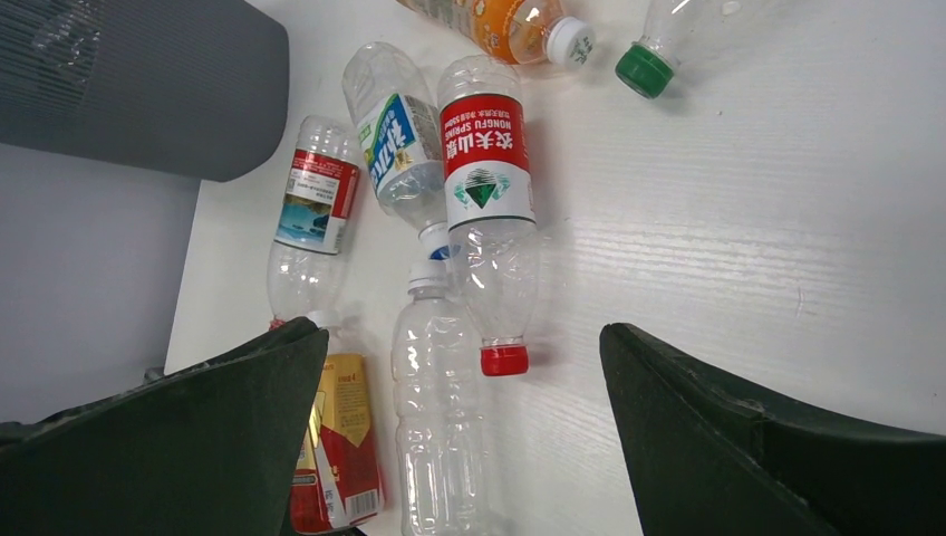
Question: Relative to the gripper in the camera image, which side does the green cap located at 642,69 leave unoccupied, right or left?
Options: right | left
Answer: left

Question: If the gripper must move toward the green cap located at 642,69, should it shift right or left in this view?
Options: right | left
Answer: right

